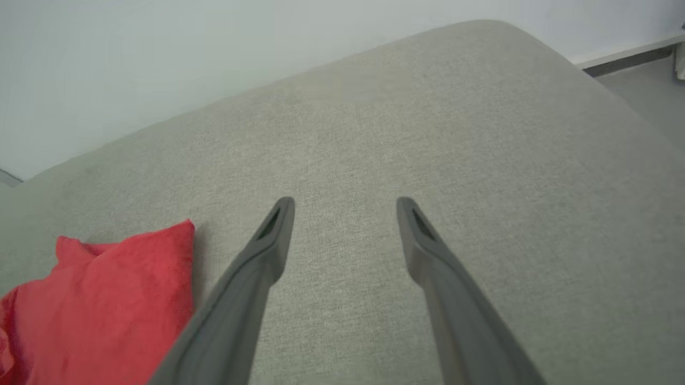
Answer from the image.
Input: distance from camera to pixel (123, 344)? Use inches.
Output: 7.6 inches.
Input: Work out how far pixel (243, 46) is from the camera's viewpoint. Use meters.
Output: 0.543 meters.
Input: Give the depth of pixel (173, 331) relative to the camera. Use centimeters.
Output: 19.6 centimeters.
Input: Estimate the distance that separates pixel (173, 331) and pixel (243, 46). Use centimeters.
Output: 54.2 centimeters.
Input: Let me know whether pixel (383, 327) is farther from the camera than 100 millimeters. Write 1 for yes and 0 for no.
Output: 1
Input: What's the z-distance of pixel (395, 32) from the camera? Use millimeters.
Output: 553 millimeters.
